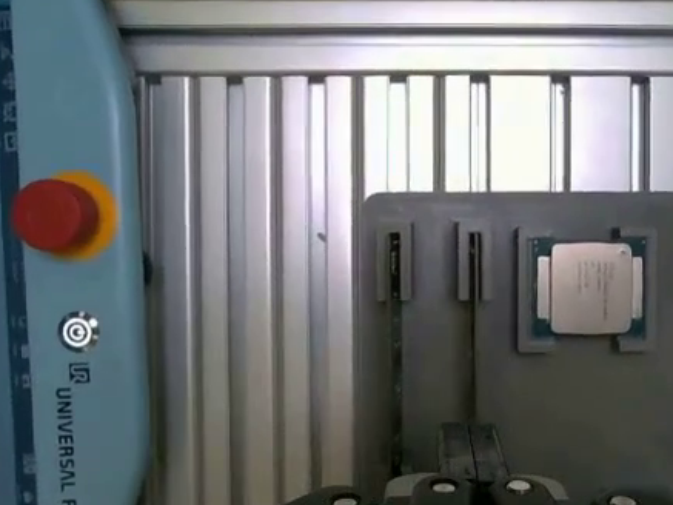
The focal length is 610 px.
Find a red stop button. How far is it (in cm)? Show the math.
Position in the image: (53, 214)
Endpoints: (54, 179), (54, 251)
Size in pixels = 251 - 179 = 72 px
Physical size ≈ 2.8 cm
Depth = focal length × physical size / size in pixels = 610 × 2.8 / 72 = 23.7 cm
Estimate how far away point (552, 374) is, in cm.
29.2
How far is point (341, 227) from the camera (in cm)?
29.9
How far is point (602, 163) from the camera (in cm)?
29.8
